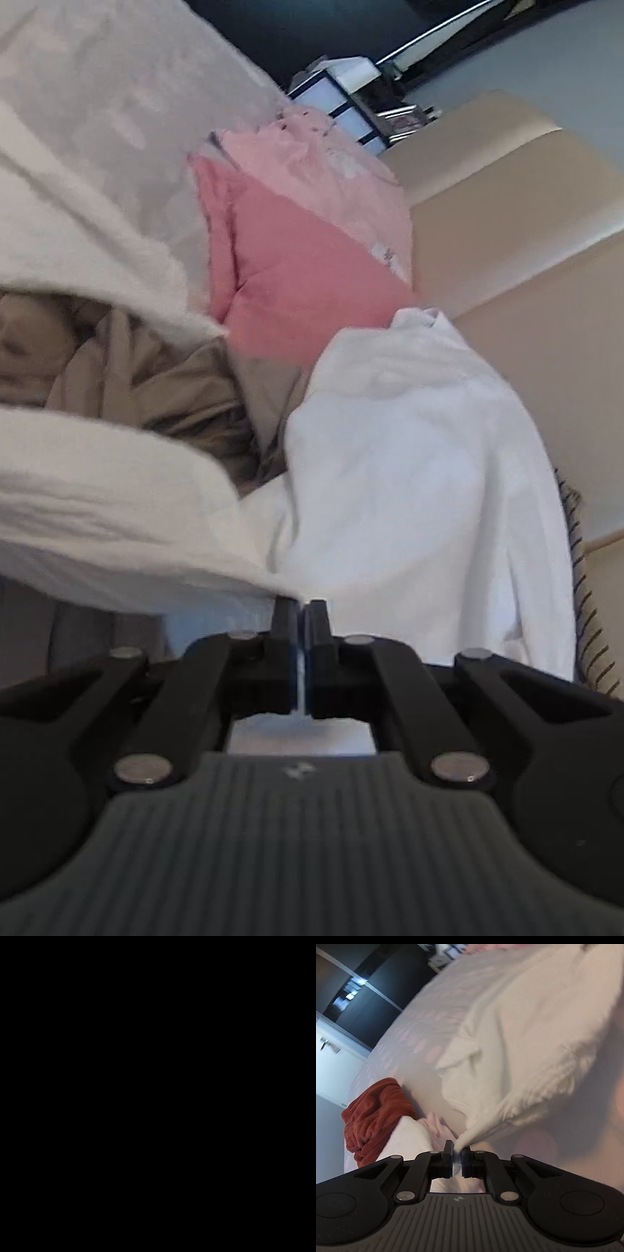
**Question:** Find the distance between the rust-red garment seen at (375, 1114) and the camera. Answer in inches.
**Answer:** 15.5

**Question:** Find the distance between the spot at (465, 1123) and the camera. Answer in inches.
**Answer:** 13.5

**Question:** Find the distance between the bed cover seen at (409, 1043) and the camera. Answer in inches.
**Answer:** 30.7

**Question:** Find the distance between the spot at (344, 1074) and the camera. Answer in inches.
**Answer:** 81.4

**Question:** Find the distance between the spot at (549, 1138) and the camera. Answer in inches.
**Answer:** 9.4

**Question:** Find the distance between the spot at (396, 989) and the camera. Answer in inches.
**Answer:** 76.1

